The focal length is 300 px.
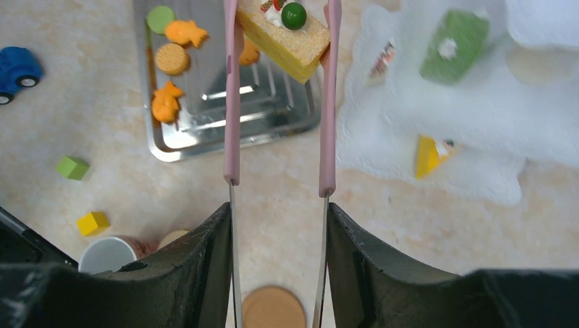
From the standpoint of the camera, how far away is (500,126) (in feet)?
0.88

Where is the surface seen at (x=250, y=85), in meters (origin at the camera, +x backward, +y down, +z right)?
(-0.441, -0.120, -0.059)

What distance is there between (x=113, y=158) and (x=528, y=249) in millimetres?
590

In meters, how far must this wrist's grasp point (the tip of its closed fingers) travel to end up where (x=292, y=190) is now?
0.26

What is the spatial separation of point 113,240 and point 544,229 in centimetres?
53.5

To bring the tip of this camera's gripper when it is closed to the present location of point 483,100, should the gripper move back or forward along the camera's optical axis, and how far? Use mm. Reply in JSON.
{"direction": "forward", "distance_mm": 125}

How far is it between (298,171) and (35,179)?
0.40 m

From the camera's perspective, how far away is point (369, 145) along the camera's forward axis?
410 mm

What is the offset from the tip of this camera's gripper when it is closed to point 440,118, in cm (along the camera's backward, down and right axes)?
(-12.8, -6.5, 14.6)

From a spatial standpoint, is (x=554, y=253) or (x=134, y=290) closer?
(x=134, y=290)

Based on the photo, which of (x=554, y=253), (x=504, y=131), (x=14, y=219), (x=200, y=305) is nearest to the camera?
(x=200, y=305)

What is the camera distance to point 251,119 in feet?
1.42

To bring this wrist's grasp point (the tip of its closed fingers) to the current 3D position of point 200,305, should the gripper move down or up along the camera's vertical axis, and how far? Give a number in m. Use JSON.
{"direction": "down", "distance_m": 0.017}

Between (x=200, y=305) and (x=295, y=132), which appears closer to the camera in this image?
(x=200, y=305)

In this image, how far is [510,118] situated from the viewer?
0.881ft

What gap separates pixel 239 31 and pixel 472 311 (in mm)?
179

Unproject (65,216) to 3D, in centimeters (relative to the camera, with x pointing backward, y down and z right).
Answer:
(-42.8, 7.4, -32.9)

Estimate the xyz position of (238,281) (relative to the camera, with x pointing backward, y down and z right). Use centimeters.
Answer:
(-39.3, 15.4, -6.8)

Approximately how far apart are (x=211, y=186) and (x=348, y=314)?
0.35 meters

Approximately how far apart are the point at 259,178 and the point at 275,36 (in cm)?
26.9

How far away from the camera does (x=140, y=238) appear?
1.364ft

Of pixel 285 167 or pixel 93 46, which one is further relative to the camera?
pixel 93 46

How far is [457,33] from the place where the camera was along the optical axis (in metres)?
0.26

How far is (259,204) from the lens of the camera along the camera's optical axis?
1.354 feet

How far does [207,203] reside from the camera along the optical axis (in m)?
0.42

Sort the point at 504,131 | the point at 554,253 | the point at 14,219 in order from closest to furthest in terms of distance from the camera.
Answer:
the point at 504,131 → the point at 554,253 → the point at 14,219

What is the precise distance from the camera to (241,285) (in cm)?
39.6
